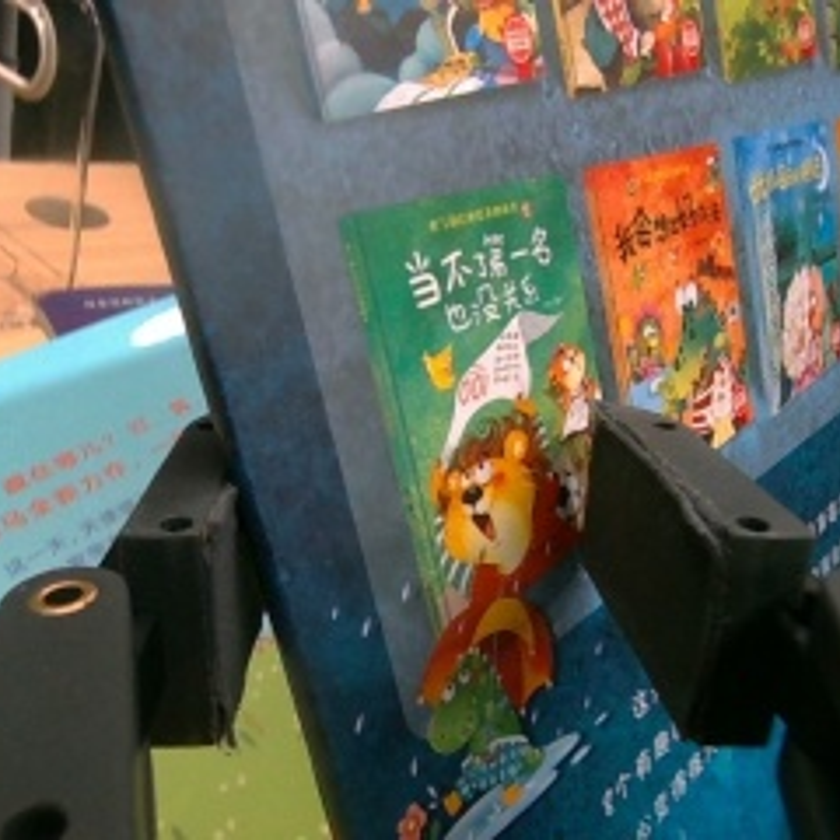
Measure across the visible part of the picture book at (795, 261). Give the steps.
True size ≈ 5.2 cm
Edges: (782, 129), (809, 384)
Apparent size = √((809 − 782)² + (384 − 129)²) = 256 px
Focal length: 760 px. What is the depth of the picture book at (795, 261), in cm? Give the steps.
Distance = focal length × true size ÷ apparent size = 760 × 5.2 ÷ 256 = 15.4 cm
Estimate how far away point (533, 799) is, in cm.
10.0
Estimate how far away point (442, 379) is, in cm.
8.7
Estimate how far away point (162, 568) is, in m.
0.07
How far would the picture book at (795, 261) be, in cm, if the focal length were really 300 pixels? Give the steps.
Distance = focal length × true size ÷ apparent size = 300 × 5.2 ÷ 256 = 6.1 cm
